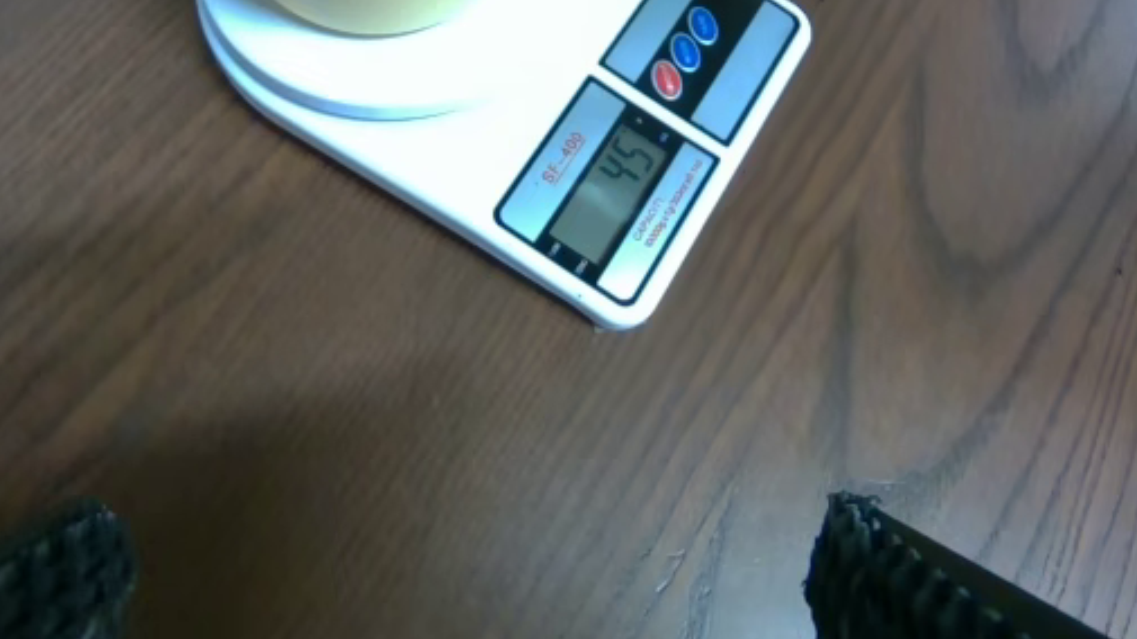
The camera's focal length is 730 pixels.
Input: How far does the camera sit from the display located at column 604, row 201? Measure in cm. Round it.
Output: about 25 cm
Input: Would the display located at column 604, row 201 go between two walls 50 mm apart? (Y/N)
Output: Y
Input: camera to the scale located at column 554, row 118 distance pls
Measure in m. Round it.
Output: about 0.25 m
